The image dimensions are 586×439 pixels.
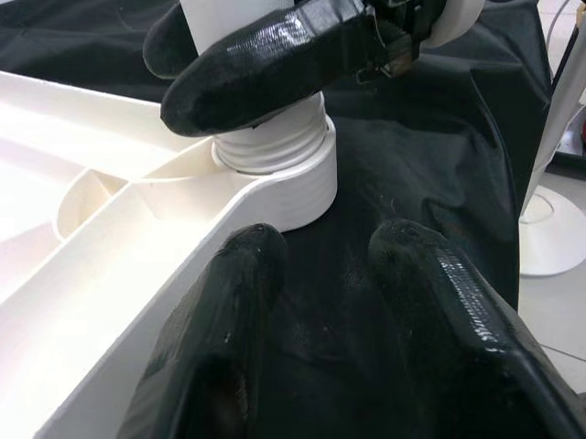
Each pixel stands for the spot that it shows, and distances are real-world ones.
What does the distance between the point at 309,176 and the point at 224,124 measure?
46 mm

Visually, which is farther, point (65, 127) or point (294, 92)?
point (65, 127)

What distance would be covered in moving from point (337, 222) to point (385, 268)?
2.78 inches

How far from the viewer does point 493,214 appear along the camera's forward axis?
16.3 centimetres

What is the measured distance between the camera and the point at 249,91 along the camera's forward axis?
0.102 meters

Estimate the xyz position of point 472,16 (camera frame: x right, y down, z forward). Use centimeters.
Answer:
(5.6, -6.6, 11.5)

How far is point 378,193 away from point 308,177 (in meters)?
0.040

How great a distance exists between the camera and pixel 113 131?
0.702 ft

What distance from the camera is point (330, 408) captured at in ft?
0.368

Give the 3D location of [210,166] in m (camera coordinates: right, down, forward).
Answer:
(-0.038, -0.025, 0.164)

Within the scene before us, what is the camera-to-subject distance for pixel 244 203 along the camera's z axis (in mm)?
142

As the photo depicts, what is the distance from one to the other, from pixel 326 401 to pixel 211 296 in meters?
0.070

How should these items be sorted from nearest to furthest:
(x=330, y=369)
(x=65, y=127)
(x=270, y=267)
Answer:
(x=270, y=267), (x=330, y=369), (x=65, y=127)

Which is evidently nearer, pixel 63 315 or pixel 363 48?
pixel 363 48

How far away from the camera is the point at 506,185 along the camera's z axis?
17.5 centimetres

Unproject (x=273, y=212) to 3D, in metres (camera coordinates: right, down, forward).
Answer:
(-0.009, -0.004, 0.152)

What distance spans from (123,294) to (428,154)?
6.11 inches

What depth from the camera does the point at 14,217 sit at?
179 mm

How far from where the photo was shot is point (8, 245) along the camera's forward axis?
0.143 meters

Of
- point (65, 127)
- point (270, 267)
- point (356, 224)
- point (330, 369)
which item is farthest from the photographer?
point (65, 127)

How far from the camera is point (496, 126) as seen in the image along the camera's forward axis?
7.62 inches

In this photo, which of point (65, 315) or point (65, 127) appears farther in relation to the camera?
point (65, 127)

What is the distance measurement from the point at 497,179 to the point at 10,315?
208mm
